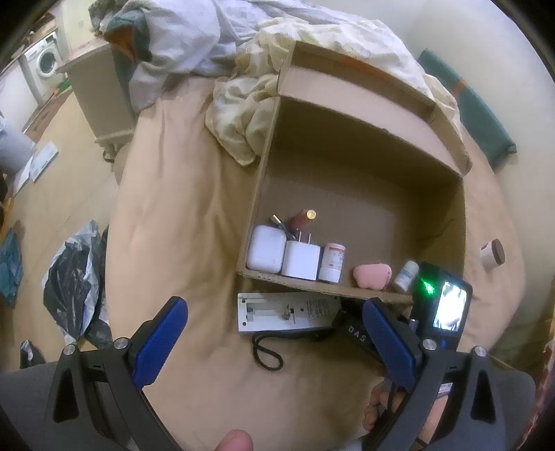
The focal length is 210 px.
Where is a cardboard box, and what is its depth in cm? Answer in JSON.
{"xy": [357, 147], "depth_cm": 24.4}
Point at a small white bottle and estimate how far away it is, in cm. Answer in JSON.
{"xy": [334, 252], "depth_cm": 25.5}
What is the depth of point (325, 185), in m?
0.291
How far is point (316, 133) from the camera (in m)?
0.237
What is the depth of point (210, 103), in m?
0.342
